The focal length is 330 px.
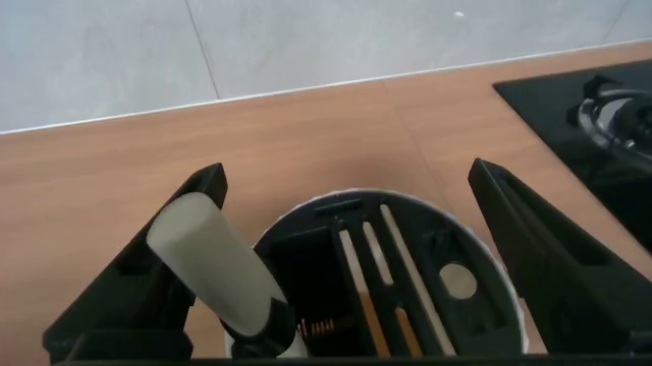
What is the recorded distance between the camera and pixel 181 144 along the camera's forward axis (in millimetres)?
505

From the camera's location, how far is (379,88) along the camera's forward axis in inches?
23.22

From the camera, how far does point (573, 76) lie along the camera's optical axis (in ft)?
1.950

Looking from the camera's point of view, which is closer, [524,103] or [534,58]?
[524,103]

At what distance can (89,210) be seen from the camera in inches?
16.81

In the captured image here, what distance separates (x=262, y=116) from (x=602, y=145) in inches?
20.25

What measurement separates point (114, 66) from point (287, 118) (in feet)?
0.960

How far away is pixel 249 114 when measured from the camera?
550 millimetres

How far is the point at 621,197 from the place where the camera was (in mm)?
423

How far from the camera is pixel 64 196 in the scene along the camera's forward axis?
1.458ft

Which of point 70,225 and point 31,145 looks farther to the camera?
point 31,145

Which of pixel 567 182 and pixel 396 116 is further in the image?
pixel 396 116

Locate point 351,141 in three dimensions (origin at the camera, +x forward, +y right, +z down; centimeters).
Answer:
(50.2, 4.1, -6.8)

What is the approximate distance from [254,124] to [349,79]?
20.6 centimetres

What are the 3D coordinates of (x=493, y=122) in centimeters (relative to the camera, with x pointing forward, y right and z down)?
(52.3, 26.7, -10.1)

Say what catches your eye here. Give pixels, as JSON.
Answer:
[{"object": "pale round handle", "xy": [210, 259]}]

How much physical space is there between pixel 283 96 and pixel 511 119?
378mm

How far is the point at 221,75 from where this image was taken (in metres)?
0.575
